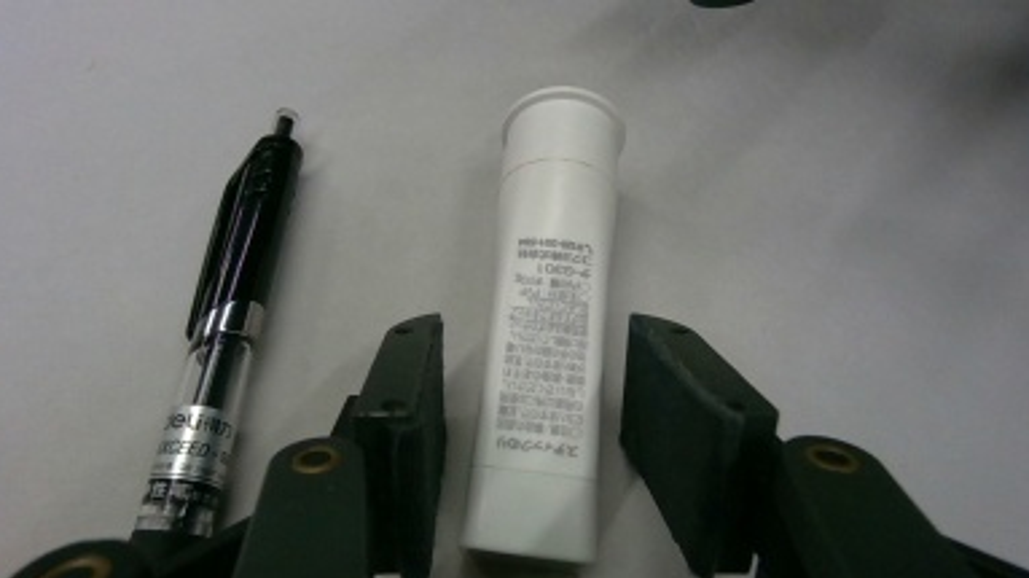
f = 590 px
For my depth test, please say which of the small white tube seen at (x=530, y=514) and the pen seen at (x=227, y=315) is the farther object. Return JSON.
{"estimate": "pen"}
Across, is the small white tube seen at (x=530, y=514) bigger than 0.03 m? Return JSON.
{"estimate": false}
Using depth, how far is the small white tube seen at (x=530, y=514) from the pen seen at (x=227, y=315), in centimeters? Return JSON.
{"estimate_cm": 7.0}
